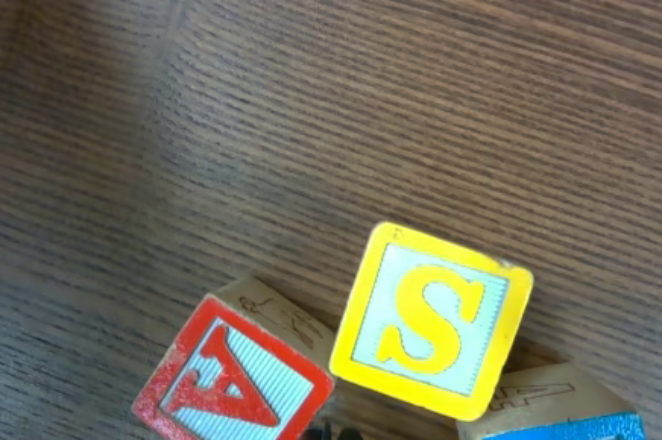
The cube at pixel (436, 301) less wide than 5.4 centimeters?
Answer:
yes
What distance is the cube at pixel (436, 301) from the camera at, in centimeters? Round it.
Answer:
approximately 9 centimeters
